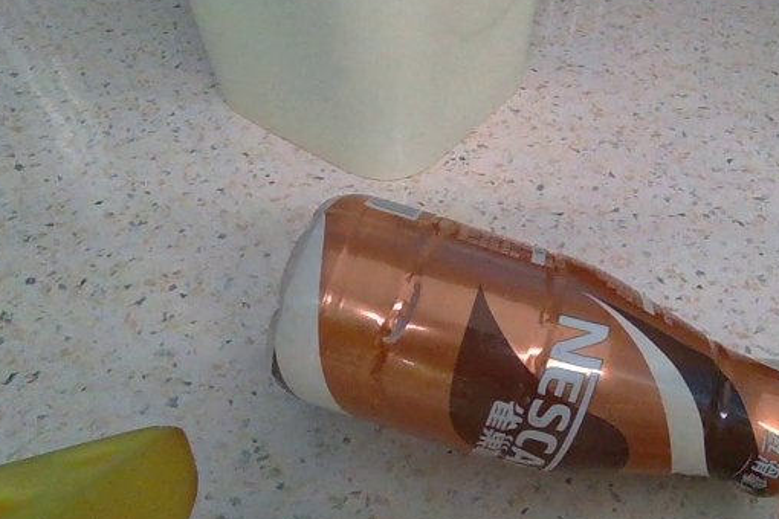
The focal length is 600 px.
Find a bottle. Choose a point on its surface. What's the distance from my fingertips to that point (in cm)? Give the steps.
Where the fingertips would meet: pixel (486, 464), depth ≈ 9.3 cm
Bottle: pixel (425, 324), depth ≈ 13.5 cm
Ahead = object depth − fingertip depth = 13.5 − 9.3 = 4.2 cm
Right of the fingertips ≈ -1.3 cm
Down from the fingertips ≈ -1.7 cm
Straight-line distance = √(ahead² + right² + down²) = √(4.2² + (-1.3)² + (-1.7)²) = 4.7 cm
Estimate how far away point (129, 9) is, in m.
0.331
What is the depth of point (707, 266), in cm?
22.8
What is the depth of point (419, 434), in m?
0.148
